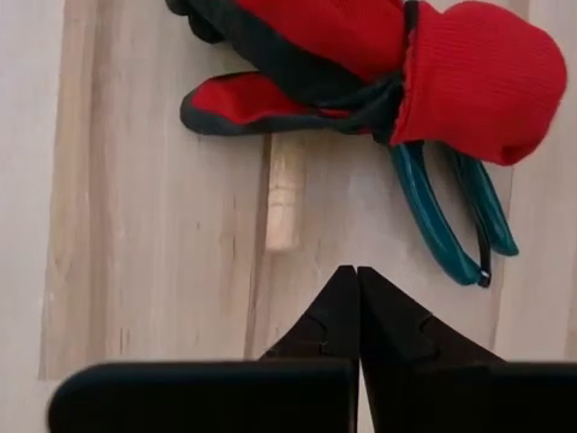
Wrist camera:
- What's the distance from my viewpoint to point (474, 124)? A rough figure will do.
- roughly 0.13 metres
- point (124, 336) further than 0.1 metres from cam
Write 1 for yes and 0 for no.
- 1
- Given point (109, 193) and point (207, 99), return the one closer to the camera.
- point (207, 99)
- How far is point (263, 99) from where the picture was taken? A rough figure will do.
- roughly 0.15 metres
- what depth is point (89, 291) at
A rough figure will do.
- roughly 0.19 metres
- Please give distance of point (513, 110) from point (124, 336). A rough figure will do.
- roughly 0.19 metres
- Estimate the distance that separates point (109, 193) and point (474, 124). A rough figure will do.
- roughly 0.16 metres
